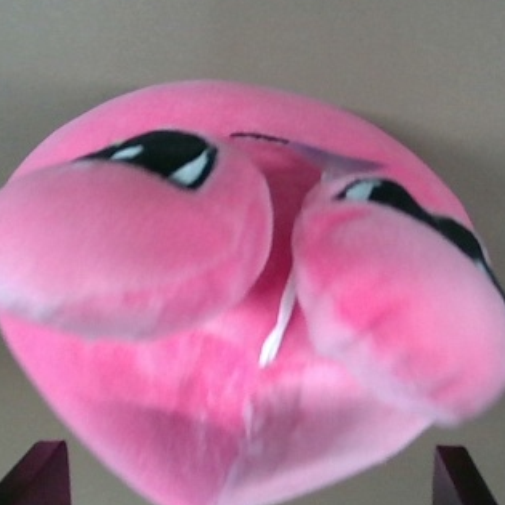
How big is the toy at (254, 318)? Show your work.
Actual size ≈ 13.9 cm
Edges: (142, 90), (334, 479)
Size in the image = sqrt((334 - 142)^2 + (479 - 90)^2) = 434 px
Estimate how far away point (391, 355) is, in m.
0.113
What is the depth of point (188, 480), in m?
0.166
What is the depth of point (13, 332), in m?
0.188
